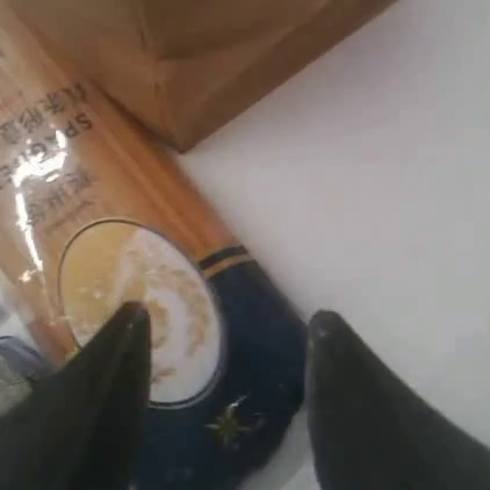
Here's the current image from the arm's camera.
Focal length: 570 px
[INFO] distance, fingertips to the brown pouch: 10.3 centimetres
